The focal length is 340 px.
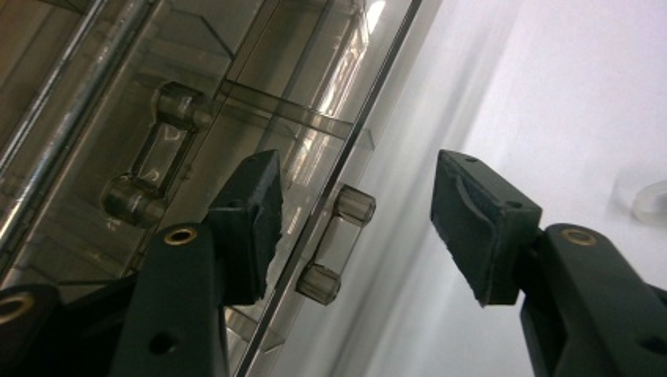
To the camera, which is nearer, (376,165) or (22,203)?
(22,203)

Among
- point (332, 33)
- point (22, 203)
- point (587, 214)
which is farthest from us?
point (332, 33)

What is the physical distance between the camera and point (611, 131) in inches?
5.68

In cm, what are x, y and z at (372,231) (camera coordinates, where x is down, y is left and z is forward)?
(1.9, -1.7, 15.3)

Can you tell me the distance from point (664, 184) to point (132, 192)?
18.8cm

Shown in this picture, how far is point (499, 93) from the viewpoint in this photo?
157 millimetres

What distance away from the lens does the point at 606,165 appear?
0.464 feet

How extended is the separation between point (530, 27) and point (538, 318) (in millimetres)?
147

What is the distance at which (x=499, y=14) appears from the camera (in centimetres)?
16.6

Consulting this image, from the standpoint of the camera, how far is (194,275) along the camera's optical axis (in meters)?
0.062

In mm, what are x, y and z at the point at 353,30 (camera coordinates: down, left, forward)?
(-82, -10, 177)

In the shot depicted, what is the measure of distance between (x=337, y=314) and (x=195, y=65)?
111 mm

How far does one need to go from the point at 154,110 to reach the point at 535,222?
0.090 metres

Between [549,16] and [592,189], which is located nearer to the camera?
[592,189]

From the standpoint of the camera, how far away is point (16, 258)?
0.066 meters

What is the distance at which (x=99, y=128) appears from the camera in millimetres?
72

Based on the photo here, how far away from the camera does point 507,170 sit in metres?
0.148

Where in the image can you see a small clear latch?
[334, 242]
